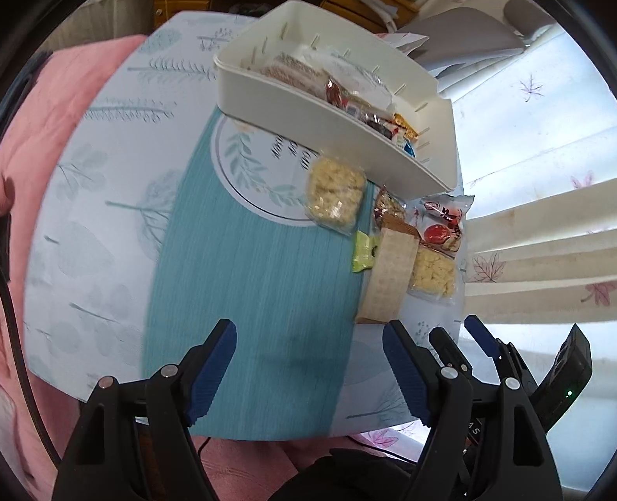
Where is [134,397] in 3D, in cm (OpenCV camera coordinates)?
(-6.4, 5.3, 5.8)

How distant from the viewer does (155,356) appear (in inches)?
7.61

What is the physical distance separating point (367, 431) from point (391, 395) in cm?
6.6

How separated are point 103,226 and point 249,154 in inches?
7.39

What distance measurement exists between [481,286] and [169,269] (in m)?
0.458

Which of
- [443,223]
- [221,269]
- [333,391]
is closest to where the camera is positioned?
[221,269]

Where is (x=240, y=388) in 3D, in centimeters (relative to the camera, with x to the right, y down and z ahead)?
(-7.3, 14.8, 22.0)

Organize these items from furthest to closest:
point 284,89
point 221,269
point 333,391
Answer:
point 333,391, point 221,269, point 284,89

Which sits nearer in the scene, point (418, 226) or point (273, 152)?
point (273, 152)

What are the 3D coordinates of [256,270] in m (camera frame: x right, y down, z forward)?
(-0.054, 0.021, 0.246)

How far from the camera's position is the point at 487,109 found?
1.121 feet

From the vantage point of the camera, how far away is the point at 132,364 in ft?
0.594

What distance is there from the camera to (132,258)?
199 millimetres

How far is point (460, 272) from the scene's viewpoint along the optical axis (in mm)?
366

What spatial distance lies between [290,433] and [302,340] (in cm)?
12.5

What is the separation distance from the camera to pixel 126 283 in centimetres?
19.4

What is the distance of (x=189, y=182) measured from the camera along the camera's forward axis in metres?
0.231

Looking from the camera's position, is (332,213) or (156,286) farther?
(332,213)

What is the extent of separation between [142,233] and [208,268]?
0.084m

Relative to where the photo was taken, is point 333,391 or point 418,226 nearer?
point 333,391

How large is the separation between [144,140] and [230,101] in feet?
0.369

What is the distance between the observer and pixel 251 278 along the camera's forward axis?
0.243 m

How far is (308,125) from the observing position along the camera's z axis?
0.238 meters
